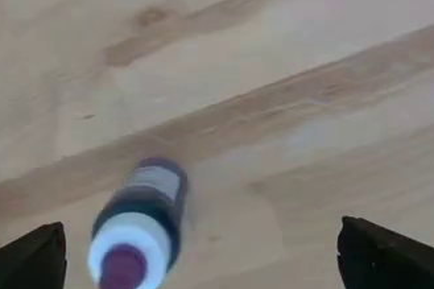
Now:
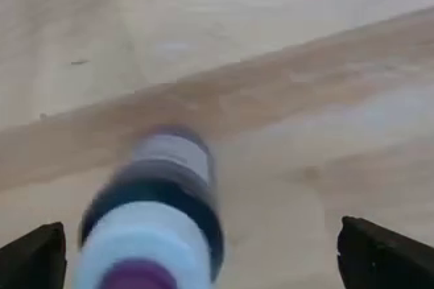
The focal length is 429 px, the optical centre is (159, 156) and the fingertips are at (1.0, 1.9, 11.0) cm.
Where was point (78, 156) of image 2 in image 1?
[90, 184]
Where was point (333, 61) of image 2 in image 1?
[266, 104]
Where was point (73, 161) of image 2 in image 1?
[86, 188]
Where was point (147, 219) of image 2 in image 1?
[129, 221]
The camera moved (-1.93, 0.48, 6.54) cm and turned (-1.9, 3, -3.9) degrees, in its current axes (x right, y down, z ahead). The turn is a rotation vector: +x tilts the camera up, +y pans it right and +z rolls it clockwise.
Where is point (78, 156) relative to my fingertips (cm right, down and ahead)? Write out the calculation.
Match in image 1: (90, 184)
Lens distortion: small
Corrected for the turn = (90, 184) rotated by (1.9, -3, 3.9) degrees = (66, 164)
Shift in x = 66 - 78 = -12 px
Pixels from centre = 66 - 159 = -93 px
Depth = (focal length * move right - pixels from centre * move ahead) / shift = (429 * (-1.93) - (-93) * 6.54) / (-12) = (-827.97 - (-608.22)) / (-12) = -219.75 / (-12) = 18.3 cm
Right of the camera = (x - centre x) * depth / focal length = (78 - 159) * 18.3 / 429 = -3.5 cm
Down from the camera = (y - centre y) * depth / focal length = (156 - 156) * 18.3 / 429 = 0.0 cm
From the fingertips = (right, down, depth) - fingertips = (-3.5, 0.0, 18.3) - (1.0, 1.9, 11.0) = (-4.5, -1.9, 7.3) cm
Would closing now pinch that exact spot? no
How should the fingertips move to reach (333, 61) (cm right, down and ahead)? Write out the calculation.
Match in image 1: (266, 104)
Lens distortion: small
Corrected for the turn = (266, 104) rotated by (1.9, -3, 3.9) degrees = (247, 97)
Shift in x = 247 - 333 = -86 px
Pixels from centre = 247 - 159 = 88 px
Depth = (focal length * move right - pixels from centre * move ahead) / shift = (429 * (-1.93) - 88 * 6.54) / (-86) = (-827.97 - 575.52) / (-86) = -1403.49 / (-86) = 16.3 cm
Right of the camera = (x - centre x) * depth / focal length = (333 - 159) * 16.3 / 429 = 6.6 cm
Down from the camera = (y - centre y) * depth / focal length = (61 - 156) * 16.3 / 429 = -3.6 cm
From the fingertips = (right, down, depth) - fingertips = (6.6, -3.6, 16.3) - (1.0, 1.9, 11.0) = (5.6, -5.5, 5.3) cm
Would closing now pinch that exact spot? no
